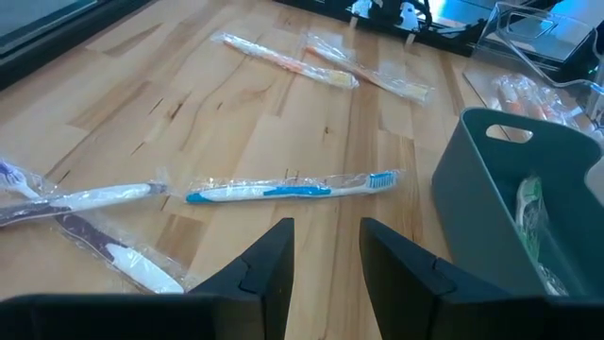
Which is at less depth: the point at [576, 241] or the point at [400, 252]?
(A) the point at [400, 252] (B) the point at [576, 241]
A
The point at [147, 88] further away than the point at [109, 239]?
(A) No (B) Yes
B
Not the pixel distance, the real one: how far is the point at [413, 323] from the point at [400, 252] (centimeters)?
1.7 cm
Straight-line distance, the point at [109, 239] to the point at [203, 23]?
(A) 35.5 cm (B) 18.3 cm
A
